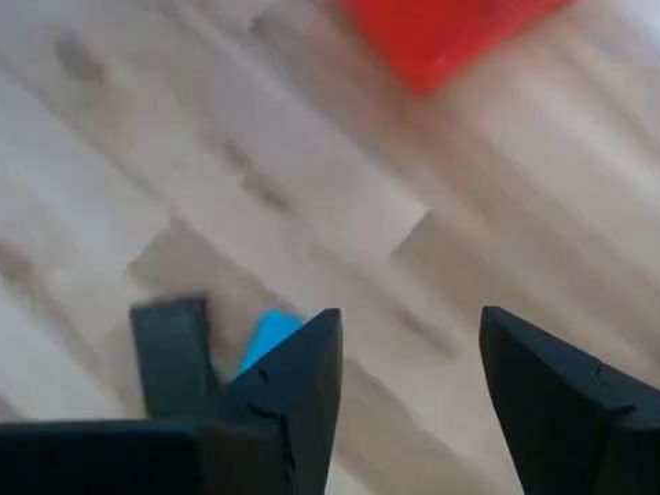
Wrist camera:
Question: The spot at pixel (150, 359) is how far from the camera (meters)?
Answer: 0.227 m.

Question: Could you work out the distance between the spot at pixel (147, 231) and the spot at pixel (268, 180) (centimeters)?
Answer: 7.0 cm.

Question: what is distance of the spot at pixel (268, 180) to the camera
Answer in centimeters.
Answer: 24.6 cm.

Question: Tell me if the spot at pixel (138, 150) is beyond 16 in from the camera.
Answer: No.

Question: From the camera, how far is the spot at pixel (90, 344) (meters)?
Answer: 0.247 m.

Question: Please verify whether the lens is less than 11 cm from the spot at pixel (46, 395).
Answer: No.

